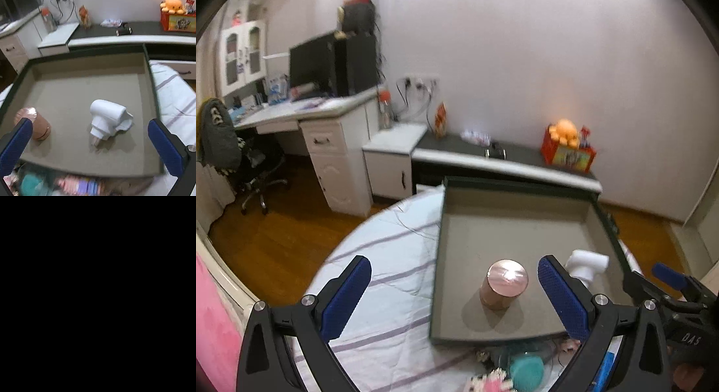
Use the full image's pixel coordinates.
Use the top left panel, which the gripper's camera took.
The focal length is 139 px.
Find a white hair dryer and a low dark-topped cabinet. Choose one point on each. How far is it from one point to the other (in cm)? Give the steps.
White hair dryer: at (110, 117), depth ≈ 17.1 cm
Low dark-topped cabinet: at (136, 35), depth ≈ 95.5 cm
Difference across the image ≈ 51.0 cm
Depth difference = 95.5 - 17.1 = 78.4 cm
Total distance = sqrt(difference across the image^2 + depth difference^2) = sqrt(51.0^2 + 78.4^2) = 93.5 cm
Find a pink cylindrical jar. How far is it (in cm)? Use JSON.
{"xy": [38, 124], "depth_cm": 20.1}
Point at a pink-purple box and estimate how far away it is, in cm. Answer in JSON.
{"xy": [81, 187], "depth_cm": 11.8}
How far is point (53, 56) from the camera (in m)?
0.308
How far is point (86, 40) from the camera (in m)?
1.058
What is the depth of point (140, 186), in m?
0.134
